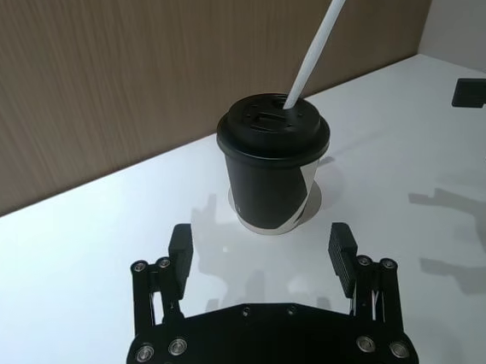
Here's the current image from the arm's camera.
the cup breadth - 8 centimeters.
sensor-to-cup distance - 24 centimeters.
